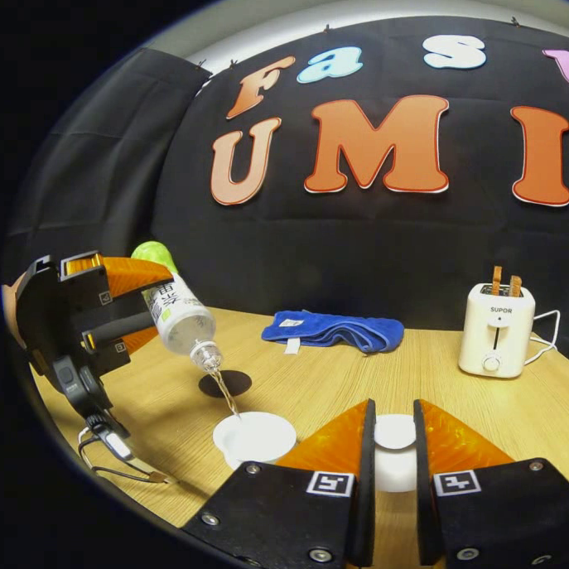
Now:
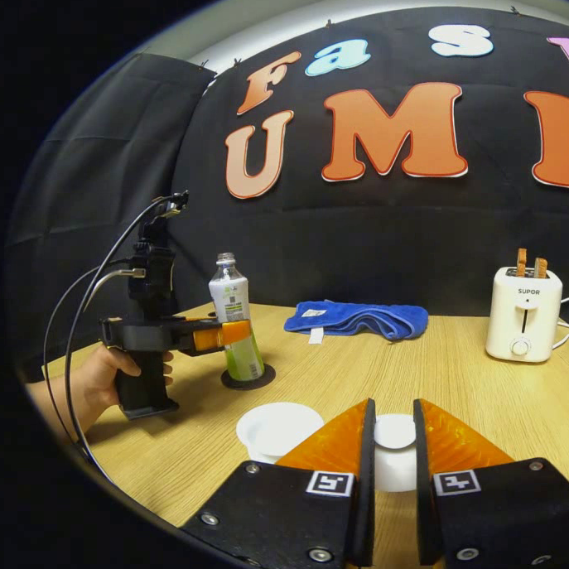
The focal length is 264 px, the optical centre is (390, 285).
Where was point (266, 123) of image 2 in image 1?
[253, 129]
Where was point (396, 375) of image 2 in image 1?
[369, 387]
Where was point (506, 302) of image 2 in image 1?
[479, 319]
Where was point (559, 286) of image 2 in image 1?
[532, 305]
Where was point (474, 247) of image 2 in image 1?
[450, 262]
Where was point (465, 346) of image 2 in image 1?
[438, 360]
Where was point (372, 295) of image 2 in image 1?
[348, 306]
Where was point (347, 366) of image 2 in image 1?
[322, 377]
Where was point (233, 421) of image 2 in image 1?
[209, 428]
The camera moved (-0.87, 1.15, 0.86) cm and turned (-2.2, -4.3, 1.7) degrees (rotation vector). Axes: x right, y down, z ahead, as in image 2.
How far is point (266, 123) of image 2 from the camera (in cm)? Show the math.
In image 1: (253, 129)
Lens distortion: too large to triangulate
Depth ≈ 61.9 cm
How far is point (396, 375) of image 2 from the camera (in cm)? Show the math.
In image 1: (369, 387)
Lens distortion: too large to triangulate
Depth ≈ 39.9 cm
